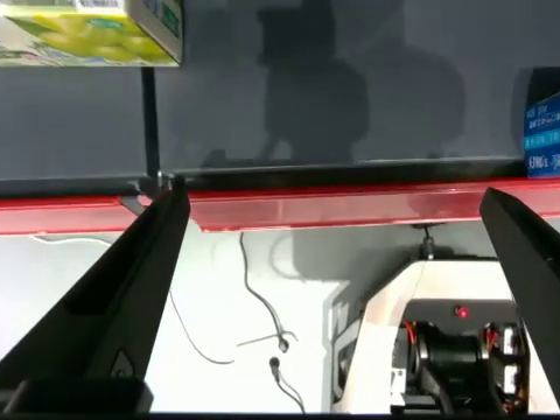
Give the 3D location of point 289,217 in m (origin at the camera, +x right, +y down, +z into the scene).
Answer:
(0.006, 0.004, 0.196)

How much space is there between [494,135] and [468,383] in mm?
967

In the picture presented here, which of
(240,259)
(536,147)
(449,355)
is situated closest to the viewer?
(536,147)

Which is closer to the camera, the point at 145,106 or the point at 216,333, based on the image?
the point at 145,106

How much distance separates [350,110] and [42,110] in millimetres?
140

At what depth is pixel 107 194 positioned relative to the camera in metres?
0.190

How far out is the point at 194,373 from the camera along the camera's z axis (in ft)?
4.053

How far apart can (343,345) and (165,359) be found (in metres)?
0.597

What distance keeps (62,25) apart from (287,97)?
8.6cm

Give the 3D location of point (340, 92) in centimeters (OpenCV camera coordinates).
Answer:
(2.7, -5.2, 16.8)

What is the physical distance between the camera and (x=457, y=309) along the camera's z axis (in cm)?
88.8

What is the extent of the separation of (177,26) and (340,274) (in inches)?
39.62

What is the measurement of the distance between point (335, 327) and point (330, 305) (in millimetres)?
75

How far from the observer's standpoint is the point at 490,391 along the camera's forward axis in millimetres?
886

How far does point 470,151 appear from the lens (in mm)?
161

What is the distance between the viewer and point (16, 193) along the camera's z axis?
18.9 centimetres

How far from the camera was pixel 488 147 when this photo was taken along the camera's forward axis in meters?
0.160

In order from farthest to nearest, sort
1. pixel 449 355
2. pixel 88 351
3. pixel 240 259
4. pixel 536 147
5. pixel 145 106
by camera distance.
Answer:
pixel 240 259 → pixel 449 355 → pixel 145 106 → pixel 536 147 → pixel 88 351

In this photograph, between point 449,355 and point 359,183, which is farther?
point 449,355

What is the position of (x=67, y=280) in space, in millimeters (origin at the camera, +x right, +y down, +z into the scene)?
(-628, 211, 1180)

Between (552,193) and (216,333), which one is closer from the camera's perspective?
(552,193)

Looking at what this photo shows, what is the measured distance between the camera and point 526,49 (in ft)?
0.521

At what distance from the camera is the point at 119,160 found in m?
0.179
